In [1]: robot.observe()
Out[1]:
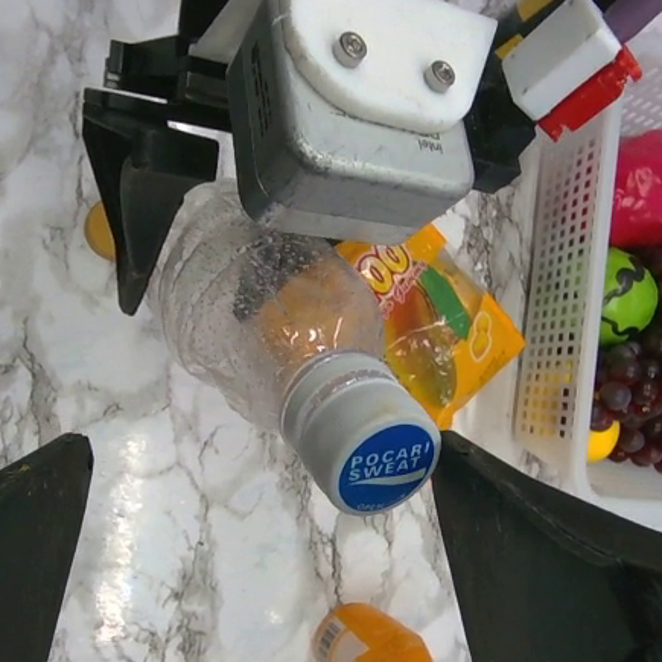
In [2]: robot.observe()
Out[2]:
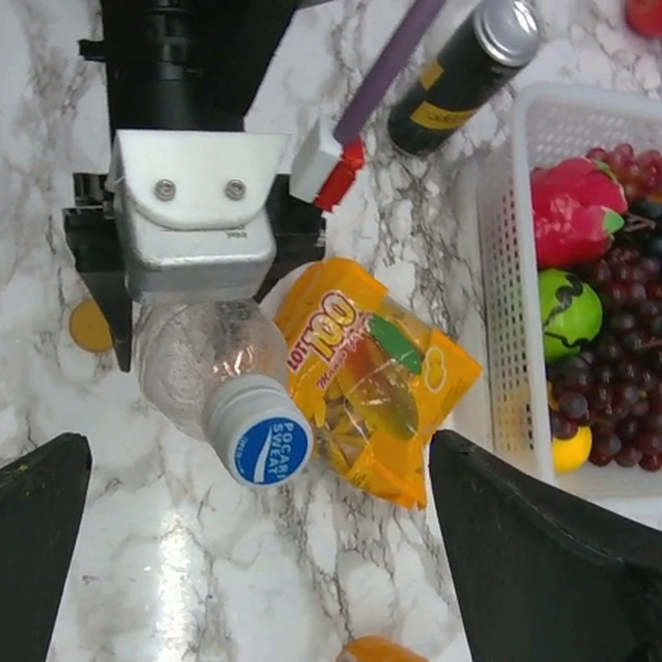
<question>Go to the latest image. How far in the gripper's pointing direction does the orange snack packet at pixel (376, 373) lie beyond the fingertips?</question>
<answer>7.8 inches</answer>
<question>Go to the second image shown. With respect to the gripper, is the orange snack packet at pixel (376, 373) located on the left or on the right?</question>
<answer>right</answer>
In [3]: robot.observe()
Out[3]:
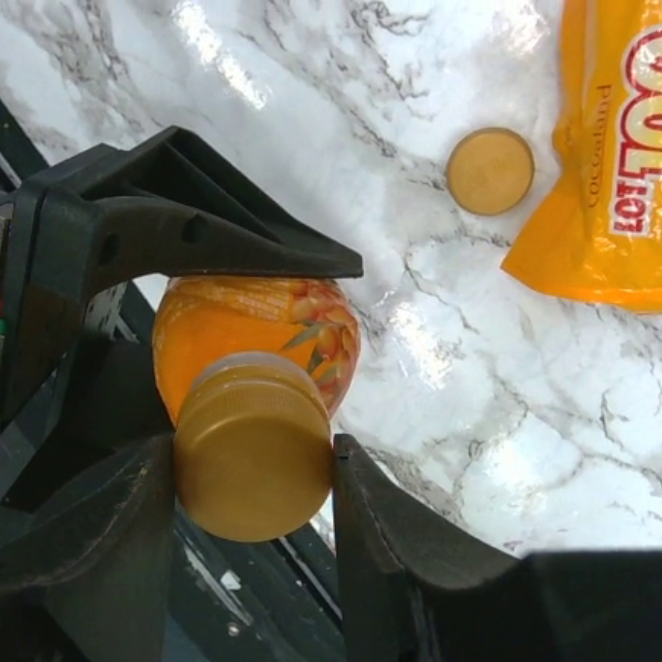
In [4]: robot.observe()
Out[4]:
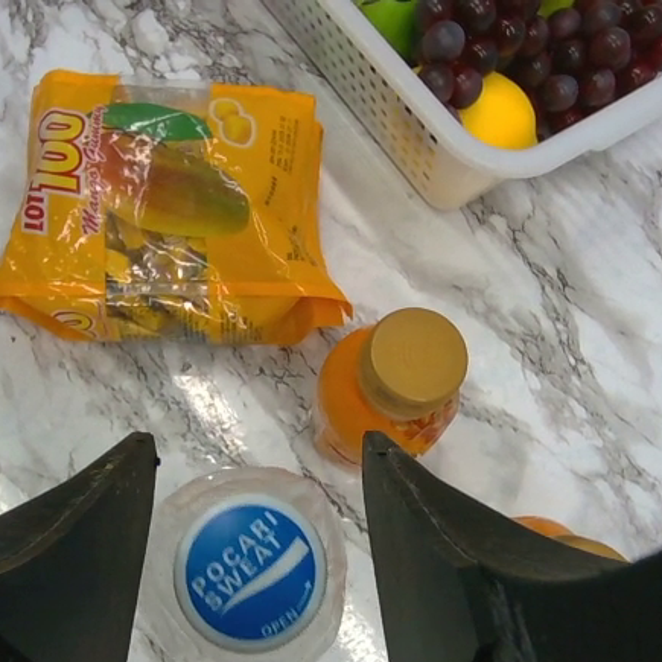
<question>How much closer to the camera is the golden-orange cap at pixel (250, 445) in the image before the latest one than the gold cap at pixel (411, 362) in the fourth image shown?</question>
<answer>3.3 inches</answer>
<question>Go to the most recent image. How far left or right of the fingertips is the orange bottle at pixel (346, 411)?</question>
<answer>right: 1.4 inches</answer>
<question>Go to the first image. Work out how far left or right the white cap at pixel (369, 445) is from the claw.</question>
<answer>right: 1.0 inches</answer>
